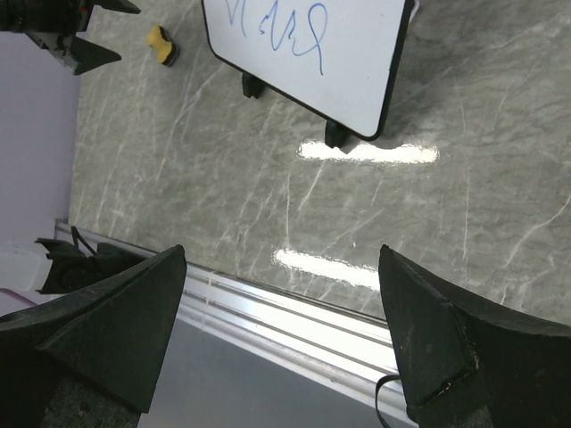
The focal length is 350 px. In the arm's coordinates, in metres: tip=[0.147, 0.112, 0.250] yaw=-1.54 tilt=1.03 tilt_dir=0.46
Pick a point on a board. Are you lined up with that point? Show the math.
Board: at (327, 53)
Spot straight below the gripper: (429, 233)
Gap right in the image ≈ -0.078 m
Gap up in the image ≈ 0.177 m
Image right, in the arm's axes = (cos(yaw), sin(yaw)) = (cos(-1.54), sin(-1.54)) = (0.031, -1.000)
Image up, in the arm's axes = (-sin(yaw), cos(yaw)) = (1.000, 0.031)
Move = gap right × image right + gap up × image up = -0.078 × (0.031, -1.000) + 0.177 × (1.000, 0.031) = (0.175, 0.083) m
Target = tip + move = (0.147, 0.112) + (0.175, 0.083) = (0.322, 0.195) m
Distance to move = √(0.175² + 0.083²) = 0.194 m
Lined up (within 0.02 m)? 0.194 ≥ 0.02, so no
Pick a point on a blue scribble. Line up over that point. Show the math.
Blue scribble: at (233, 15)
Spot straight below the gripper: (429, 233)
Gap right in the image ≈ -0.207 m
Gap up in the image ≈ 0.260 m
Image right, in the arm's axes = (cos(yaw), sin(yaw)) = (cos(-1.54), sin(-1.54)) = (0.031, -1.000)
Image up, in the arm's axes = (-sin(yaw), cos(yaw)) = (1.000, 0.031)
Move = gap right × image right + gap up × image up = -0.207 × (0.031, -1.000) + 0.260 × (1.000, 0.031) = (0.254, 0.215) m
Target = tip + move = (0.147, 0.112) + (0.254, 0.215) = (0.401, 0.327) m
Distance to move = √(0.254² + 0.215²) = 0.333 m
Lined up before the move (within 0.02 m)? 0.333 ≥ 0.02, so no
